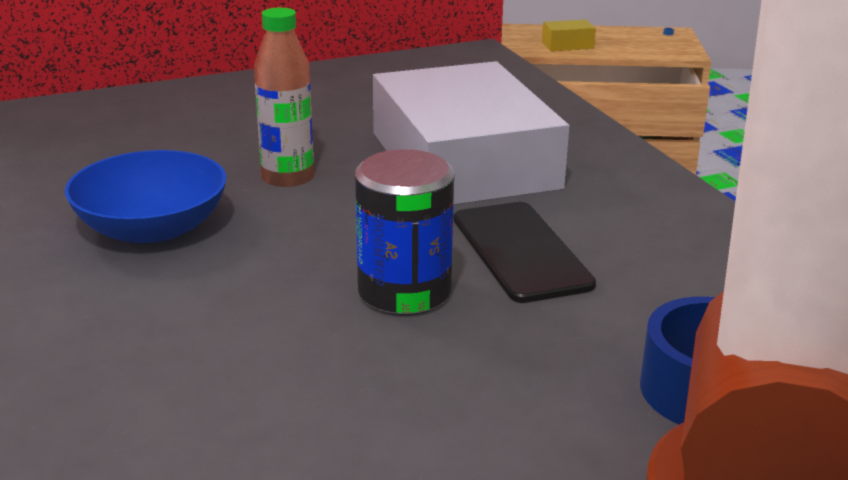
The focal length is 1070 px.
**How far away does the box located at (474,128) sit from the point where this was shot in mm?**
971

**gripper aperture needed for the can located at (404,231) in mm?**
71

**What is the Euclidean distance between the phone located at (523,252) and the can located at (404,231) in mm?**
149

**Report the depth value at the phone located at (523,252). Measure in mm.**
890

